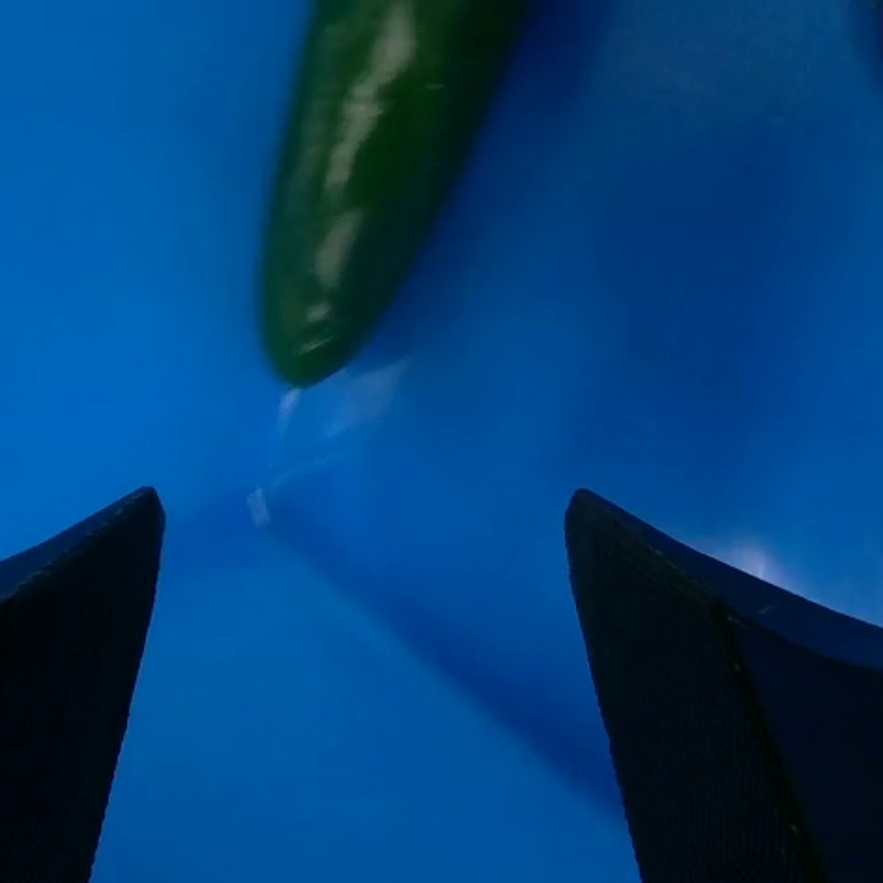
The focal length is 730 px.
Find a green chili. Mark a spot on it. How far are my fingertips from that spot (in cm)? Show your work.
Where the fingertips would meet: at (356, 527), depth ≈ 14.9 cm
Green chili: at (356, 169), depth ≈ 17.1 cm
Forward = object depth - fingertip depth = 17.1 - 14.9 = 2.2 cm
Right of the fingertips ≈ 0.0 cm
Down from the fingertips ≈ -8.1 cm
Distance = sqrt(forward^2 + right^2 + down^2) = sqrt(2.2^2 + 0.0^2 + (-8.1)^2) = 8.4 cm
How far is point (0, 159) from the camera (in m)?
0.149
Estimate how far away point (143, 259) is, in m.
0.183
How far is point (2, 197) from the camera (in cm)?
15.3
